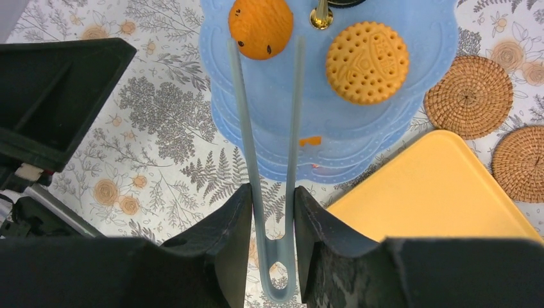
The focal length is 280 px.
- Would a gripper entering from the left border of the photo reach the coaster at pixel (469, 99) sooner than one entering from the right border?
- no
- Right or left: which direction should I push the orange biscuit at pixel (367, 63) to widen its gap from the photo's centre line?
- right
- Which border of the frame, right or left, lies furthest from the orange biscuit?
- left
